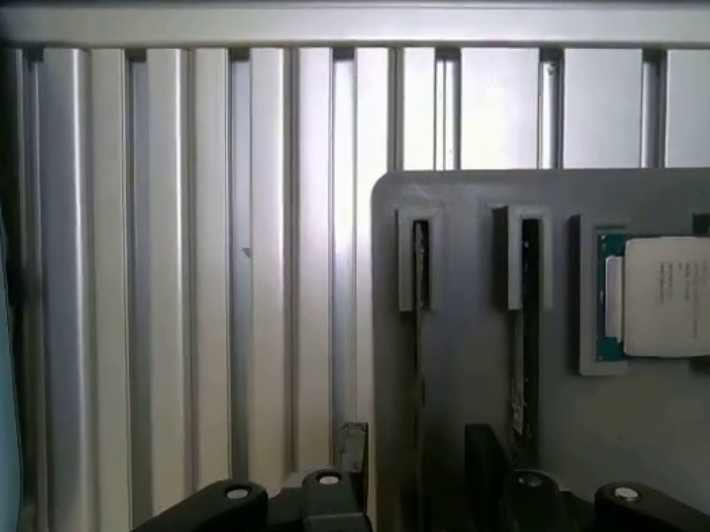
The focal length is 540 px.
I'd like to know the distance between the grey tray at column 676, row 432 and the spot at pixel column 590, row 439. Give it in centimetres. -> 3.3cm
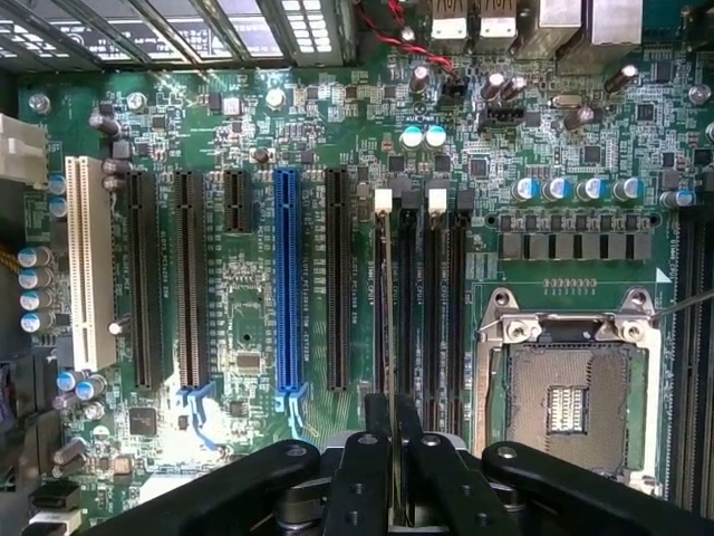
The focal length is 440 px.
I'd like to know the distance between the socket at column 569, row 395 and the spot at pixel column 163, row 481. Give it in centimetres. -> 17.8cm
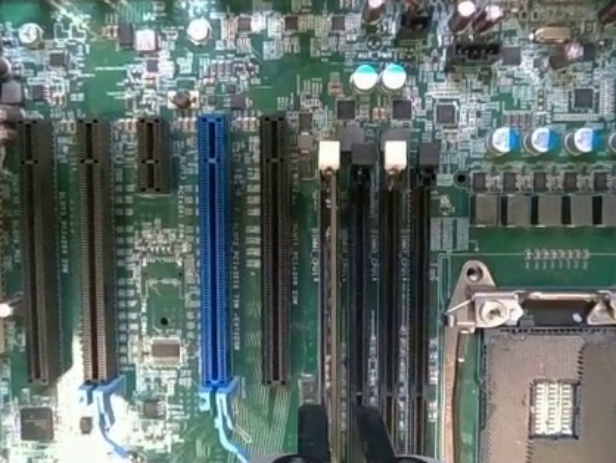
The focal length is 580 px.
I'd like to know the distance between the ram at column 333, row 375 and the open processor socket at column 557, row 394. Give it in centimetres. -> 7.8cm
